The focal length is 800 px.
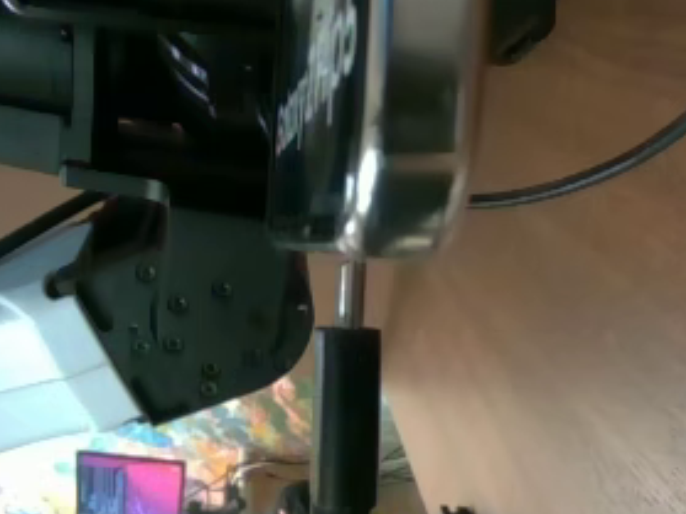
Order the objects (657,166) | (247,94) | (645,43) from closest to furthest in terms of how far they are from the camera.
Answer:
(247,94)
(657,166)
(645,43)

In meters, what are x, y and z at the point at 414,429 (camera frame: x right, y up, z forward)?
(0.066, -0.160, 0.735)

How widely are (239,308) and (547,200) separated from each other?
320mm

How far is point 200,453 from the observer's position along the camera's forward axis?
2.19 meters

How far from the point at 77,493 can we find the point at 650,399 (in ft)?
6.40

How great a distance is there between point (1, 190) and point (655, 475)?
67.2 cm

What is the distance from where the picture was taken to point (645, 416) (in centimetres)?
37.0

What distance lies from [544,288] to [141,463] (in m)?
1.76

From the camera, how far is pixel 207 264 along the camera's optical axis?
0.23 meters

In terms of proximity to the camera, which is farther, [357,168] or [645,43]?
[645,43]

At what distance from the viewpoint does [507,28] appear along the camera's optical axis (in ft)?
0.50

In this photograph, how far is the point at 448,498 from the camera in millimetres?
619

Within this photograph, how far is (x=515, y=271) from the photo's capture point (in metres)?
0.55

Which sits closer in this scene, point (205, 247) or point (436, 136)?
point (436, 136)

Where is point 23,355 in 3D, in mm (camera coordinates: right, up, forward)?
(-98, -30, 244)

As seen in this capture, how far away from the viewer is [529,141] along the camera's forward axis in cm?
55.1

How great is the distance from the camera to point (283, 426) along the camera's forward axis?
2236 mm

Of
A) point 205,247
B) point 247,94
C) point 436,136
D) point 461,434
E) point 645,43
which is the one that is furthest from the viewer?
point 461,434

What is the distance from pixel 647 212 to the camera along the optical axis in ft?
1.29

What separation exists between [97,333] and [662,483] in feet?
0.84

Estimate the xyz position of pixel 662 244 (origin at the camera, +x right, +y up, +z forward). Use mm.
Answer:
(151, 6, 377)

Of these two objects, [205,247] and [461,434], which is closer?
[205,247]

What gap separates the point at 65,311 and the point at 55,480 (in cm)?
211.8
